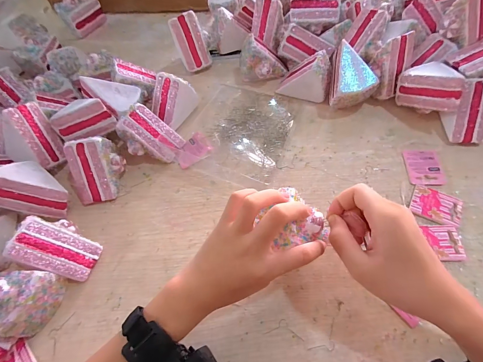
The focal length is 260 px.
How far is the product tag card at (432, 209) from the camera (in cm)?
33.4
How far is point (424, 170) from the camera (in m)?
0.363
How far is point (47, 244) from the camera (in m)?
0.280
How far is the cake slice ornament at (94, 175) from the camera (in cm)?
36.1
